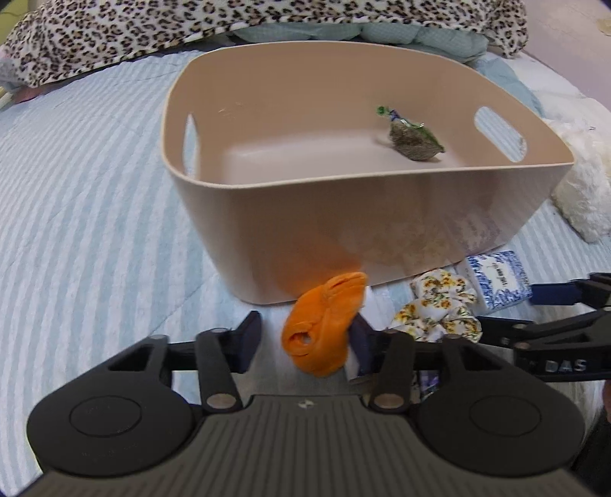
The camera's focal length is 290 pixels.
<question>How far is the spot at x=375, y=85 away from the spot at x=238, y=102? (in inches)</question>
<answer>Around 5.6 in</answer>
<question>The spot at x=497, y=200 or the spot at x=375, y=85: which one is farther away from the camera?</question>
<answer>The spot at x=375, y=85</answer>
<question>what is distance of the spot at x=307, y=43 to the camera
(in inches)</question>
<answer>Around 8.4 in</answer>
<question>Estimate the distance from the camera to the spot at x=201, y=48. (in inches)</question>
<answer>Around 18.4 in</answer>
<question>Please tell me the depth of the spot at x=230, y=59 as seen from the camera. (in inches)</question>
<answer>Around 8.0 in</answer>
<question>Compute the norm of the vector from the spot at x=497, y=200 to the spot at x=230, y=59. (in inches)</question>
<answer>Around 9.2 in</answer>
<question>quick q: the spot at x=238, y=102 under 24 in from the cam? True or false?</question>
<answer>True</answer>
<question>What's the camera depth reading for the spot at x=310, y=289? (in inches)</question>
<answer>Around 6.5 in</answer>
